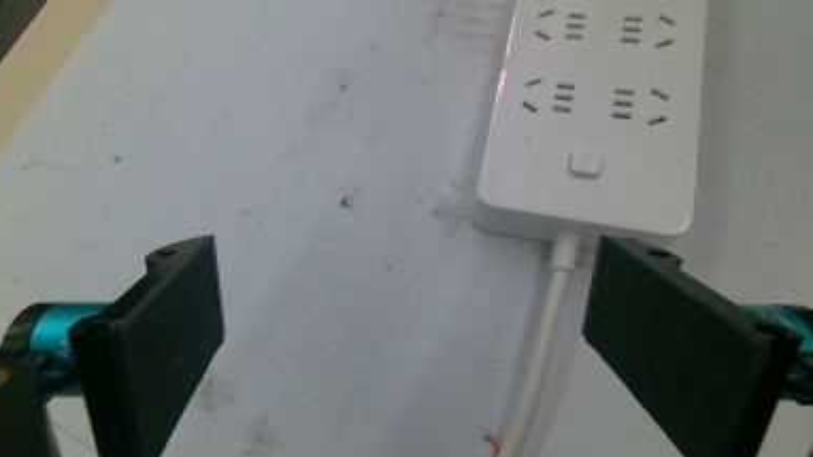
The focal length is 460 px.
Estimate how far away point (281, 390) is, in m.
0.22
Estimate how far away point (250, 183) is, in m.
0.26
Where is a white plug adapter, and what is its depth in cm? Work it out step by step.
Position in the image: (588, 166)
Opposite edges: (495, 114), (696, 126)
Size in the image = √((696 − 495)² + (126 − 114)²) = 201 px
True size ≈ 8.4 cm
Distance from the camera = focal length × true size / size in the image = 460 × 8.4 / 201 = 19.2 cm
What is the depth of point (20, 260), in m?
0.28
